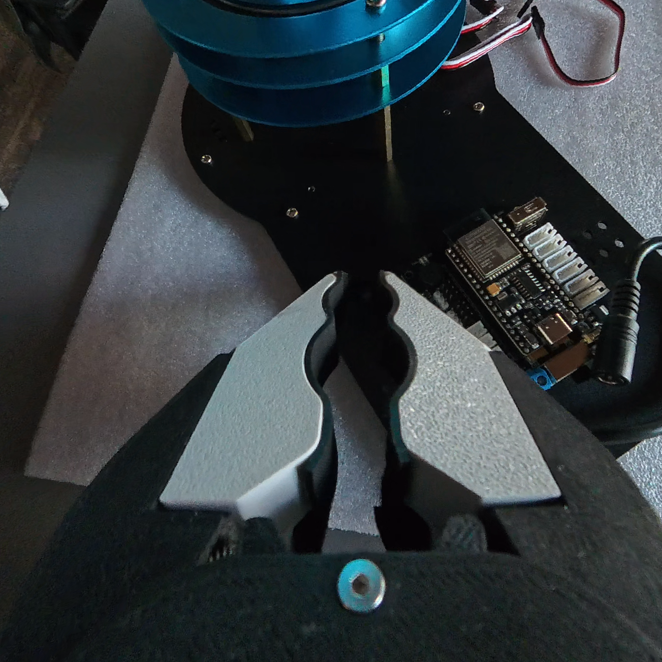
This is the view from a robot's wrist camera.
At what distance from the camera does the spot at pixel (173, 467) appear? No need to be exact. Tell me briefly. Maybe 73 millimetres.
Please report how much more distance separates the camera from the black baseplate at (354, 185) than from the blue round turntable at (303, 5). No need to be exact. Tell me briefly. 60 millimetres more distance.
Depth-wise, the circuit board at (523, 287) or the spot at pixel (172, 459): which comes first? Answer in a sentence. It's the spot at pixel (172, 459).
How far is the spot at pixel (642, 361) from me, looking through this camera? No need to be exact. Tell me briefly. 138 millimetres or so.
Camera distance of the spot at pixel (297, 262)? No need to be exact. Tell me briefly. About 175 millimetres.
